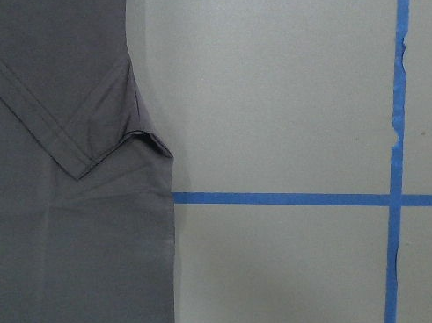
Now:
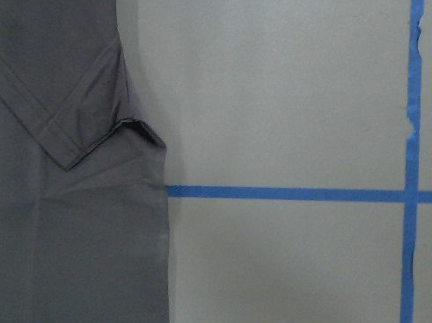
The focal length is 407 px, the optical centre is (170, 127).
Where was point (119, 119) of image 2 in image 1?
[128, 131]
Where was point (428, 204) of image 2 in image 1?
[410, 207]
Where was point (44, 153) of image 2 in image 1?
[54, 162]
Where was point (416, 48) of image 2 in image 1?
[401, 63]
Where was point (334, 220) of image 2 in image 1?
[329, 223]
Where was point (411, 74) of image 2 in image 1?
[396, 87]
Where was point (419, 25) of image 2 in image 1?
[404, 42]
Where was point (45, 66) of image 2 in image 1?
[55, 78]
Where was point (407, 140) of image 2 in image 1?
[392, 148]
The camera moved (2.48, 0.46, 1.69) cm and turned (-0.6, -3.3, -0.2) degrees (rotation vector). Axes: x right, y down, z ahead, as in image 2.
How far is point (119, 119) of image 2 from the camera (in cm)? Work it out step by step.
In image 1: (128, 131)
Lens distortion: small
Corrected for the turn = (128, 131) rotated by (0.6, 3.3, 0.2) degrees = (152, 127)
Shift in x = 152 − 119 = 33 px
Pixels from centre = 152 − 170 = -18 px
Depth = (focal length × move right − pixels from centre × move ahead) ÷ shift = (407 × 2.48 − (-18) × 1.69) ÷ 33 = (1009.36 − (-30.42)) ÷ 33 = 1039.78 ÷ 33 = 31.5 cm
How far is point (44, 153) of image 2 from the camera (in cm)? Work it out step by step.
In image 1: (54, 162)
Lens distortion: small
Corrected for the turn = (54, 162) rotated by (0.6, 3.3, 0.2) degrees = (79, 157)
Shift in x = 79 − 44 = 35 px
Pixels from centre = 79 − 170 = -91 px
Depth = (focal length × move right − pixels from centre × move ahead) ÷ shift = (407 × 2.48 − (-91) × 1.69) ÷ 35 = (1009.36 − (-153.79)) ÷ 35 = 1163.15 ÷ 35 = 33.2 cm
